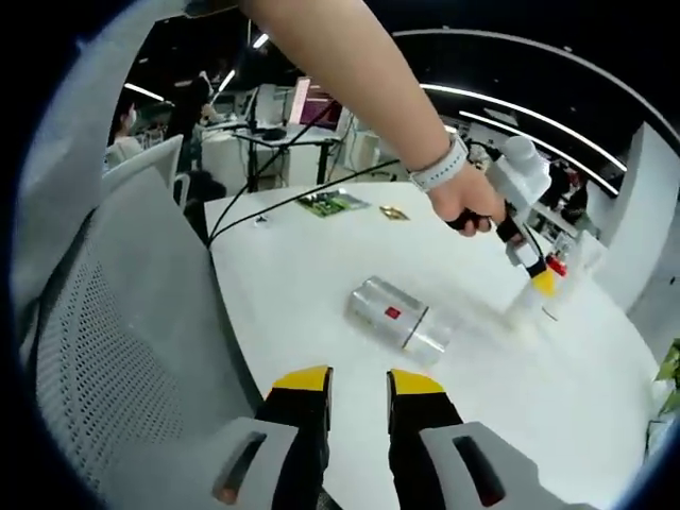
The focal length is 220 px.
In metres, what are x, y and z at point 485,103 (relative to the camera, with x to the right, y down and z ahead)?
(3.102, -3.851, 3.602)

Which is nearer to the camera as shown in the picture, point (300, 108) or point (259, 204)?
point (259, 204)

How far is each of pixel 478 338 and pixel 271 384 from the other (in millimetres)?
257

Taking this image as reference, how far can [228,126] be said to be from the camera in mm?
1029

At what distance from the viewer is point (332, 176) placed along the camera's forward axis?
10.212 ft

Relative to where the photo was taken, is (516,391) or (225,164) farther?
(225,164)

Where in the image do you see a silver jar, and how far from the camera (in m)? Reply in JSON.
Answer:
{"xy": [400, 318], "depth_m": 0.229}

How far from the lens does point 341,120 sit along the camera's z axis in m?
0.622

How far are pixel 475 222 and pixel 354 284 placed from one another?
18.3 cm

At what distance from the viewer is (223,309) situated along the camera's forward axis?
0.248 m

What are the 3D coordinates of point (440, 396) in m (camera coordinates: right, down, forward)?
(0.035, 0.053, 0.075)

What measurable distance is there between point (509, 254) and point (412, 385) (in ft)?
0.741

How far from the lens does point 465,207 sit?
241 millimetres

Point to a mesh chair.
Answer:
[128, 319]

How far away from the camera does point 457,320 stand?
0.282 metres

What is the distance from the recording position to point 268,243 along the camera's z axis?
0.347 m

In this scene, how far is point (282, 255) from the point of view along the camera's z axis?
0.330 m

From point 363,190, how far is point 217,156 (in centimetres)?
137.6

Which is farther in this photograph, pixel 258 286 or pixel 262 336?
pixel 258 286
